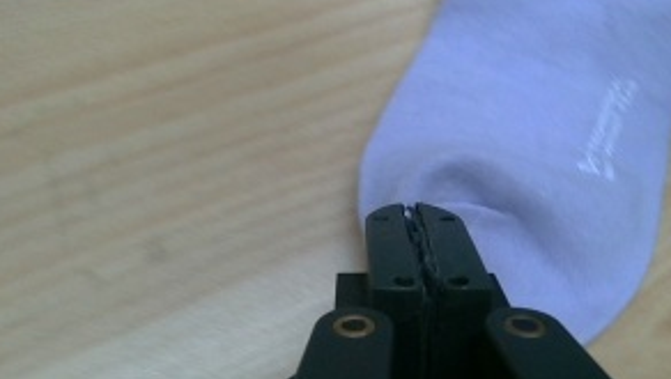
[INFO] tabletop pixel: (104, 115)
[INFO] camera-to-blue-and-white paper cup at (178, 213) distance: Not in this picture.
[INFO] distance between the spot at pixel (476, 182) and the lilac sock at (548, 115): 1.5 inches.
